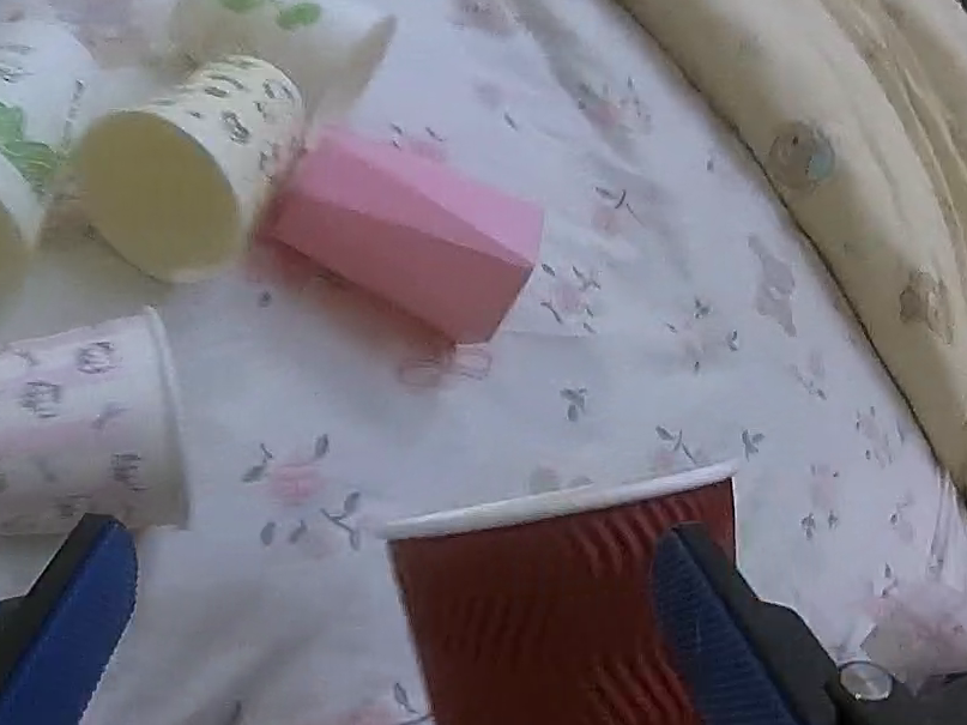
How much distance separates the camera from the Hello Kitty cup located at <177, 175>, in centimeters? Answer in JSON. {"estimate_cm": 23.1}
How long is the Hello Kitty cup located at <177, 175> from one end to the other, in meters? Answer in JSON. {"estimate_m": 0.090}
